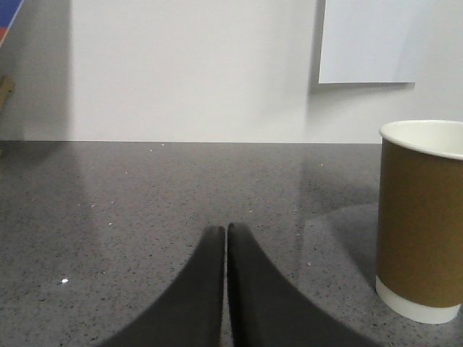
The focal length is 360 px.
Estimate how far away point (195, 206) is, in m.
0.430
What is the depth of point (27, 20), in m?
0.598
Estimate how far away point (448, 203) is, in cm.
21.6
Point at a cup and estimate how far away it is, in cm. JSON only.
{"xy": [420, 216], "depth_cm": 23.0}
